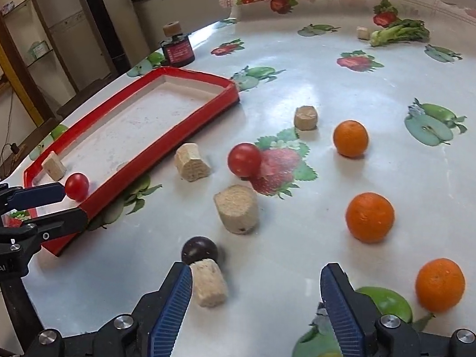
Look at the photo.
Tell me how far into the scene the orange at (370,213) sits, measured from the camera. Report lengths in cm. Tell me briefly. The distance between the lens and the orange at (370,213) is 17.8 cm.
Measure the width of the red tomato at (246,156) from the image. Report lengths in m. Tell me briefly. The true width of the red tomato at (246,156) is 0.030 m.
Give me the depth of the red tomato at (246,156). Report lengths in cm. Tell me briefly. The distance between the lens and the red tomato at (246,156) is 24.2 cm.
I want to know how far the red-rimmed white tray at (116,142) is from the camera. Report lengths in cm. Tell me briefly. From the lens, the red-rimmed white tray at (116,142) is about 34.6 cm away.
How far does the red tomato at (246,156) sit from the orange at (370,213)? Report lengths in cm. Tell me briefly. The Euclidean distance from the orange at (370,213) to the red tomato at (246,156) measures 11.8 cm.
